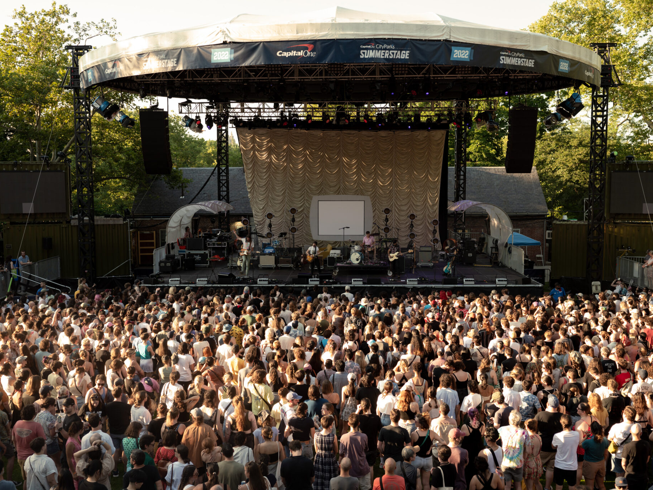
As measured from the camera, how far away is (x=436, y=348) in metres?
8.67

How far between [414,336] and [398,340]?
45cm

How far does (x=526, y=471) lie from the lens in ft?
19.5

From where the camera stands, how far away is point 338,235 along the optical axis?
88.2ft

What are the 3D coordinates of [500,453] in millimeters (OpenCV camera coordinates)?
(1696, 2036, 5882)

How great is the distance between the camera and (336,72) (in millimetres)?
19717

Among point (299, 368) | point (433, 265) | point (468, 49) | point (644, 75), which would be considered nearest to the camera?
point (299, 368)

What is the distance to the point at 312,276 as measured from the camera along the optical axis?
63.8ft

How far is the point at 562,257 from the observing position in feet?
76.4

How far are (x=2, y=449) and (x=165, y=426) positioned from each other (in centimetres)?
196

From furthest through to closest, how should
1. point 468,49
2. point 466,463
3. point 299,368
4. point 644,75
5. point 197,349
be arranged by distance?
point 644,75 > point 468,49 > point 197,349 > point 299,368 > point 466,463

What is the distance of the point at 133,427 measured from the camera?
5.86 m

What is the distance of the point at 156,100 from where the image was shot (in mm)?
25833

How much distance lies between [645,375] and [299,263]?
54.2ft

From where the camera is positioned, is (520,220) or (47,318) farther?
(520,220)

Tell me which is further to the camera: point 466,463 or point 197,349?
point 197,349

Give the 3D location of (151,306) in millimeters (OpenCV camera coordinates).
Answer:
(-3315, 1170, 11520)

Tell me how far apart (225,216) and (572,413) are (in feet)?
75.3

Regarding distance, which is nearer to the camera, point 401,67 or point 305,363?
point 305,363

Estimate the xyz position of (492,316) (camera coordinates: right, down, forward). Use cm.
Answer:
(298, 128, 1082)

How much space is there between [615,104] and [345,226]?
16.6 m

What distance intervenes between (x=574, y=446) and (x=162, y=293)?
12.4 metres

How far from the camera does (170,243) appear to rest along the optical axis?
23.2 meters
